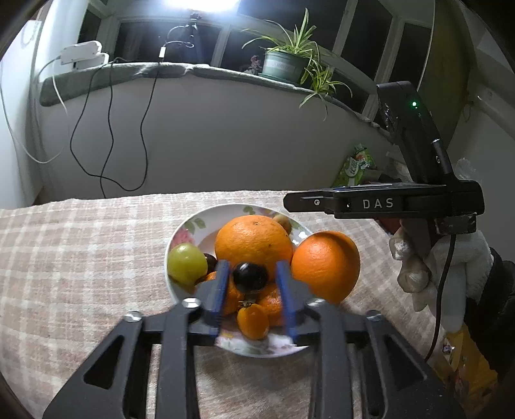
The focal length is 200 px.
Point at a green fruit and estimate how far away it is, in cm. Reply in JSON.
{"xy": [186, 265], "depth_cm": 14.0}
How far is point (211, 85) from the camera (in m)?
0.42
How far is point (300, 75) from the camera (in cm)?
52.8
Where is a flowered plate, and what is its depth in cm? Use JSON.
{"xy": [199, 230], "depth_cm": 20.8}
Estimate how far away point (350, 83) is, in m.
1.36
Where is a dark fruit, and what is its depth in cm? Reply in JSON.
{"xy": [251, 277], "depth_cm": 11.4}
